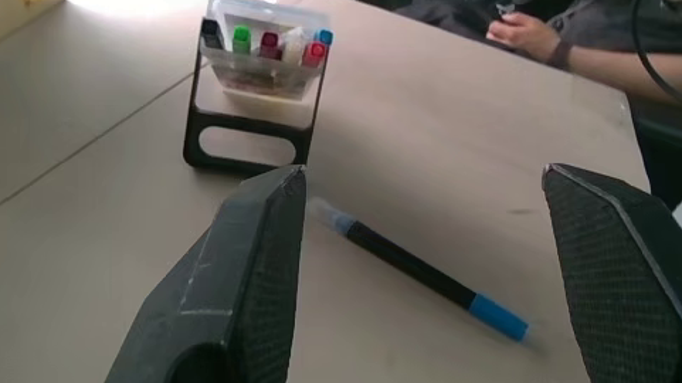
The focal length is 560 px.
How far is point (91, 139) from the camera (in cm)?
34.6
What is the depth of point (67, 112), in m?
0.362
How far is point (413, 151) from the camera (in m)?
0.413
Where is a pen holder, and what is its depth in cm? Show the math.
Position in the image: (246, 75)
Edges: (192, 91), (316, 113)
Apparent size = √((316 − 192)² + (113 − 91)²) = 126 px
Actual size ≈ 7.5 cm
Distance = focal length × actual size / apparent size = 560 × 7.5 / 126 = 33.3 cm
